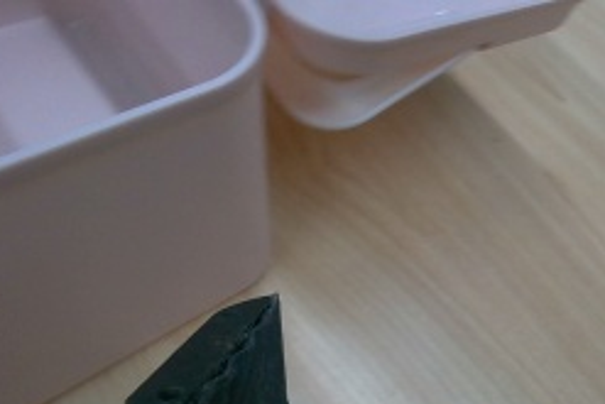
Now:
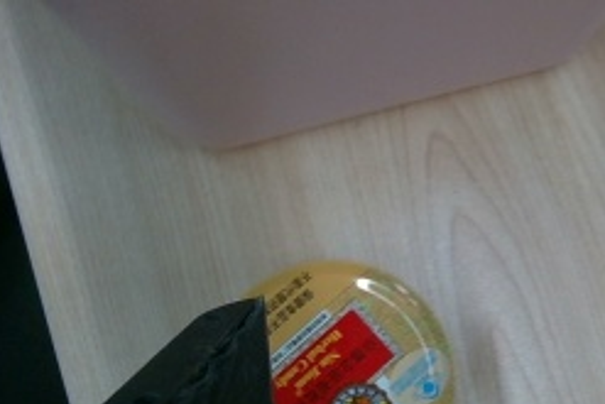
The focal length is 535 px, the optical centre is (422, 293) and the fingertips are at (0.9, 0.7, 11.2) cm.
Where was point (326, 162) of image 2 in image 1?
out of view
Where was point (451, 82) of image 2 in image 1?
[180, 310]
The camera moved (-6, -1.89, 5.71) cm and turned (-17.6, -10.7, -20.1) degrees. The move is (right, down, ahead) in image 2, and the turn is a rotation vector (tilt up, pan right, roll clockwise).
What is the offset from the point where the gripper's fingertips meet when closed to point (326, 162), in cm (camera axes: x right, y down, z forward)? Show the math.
Same point in image 1: out of view, so can't triangulate
Estimated depth ≈ 17.9 cm
Right of the camera = (x − centre x) × depth / focal length = (326 − 422) × 17.9 / 535 = -3.2 cm
Down from the camera = (y − centre y) × depth / focal length = (162 − 293) × 17.9 / 535 = -4.4 cm
Offset = (right, down, depth) − fingertips = (-3.2, -4.4, 17.9) − (0.9, 0.7, 11.2) = (-4.1, -5.1, 6.7) cm
Is that point where the fingertips would close? no
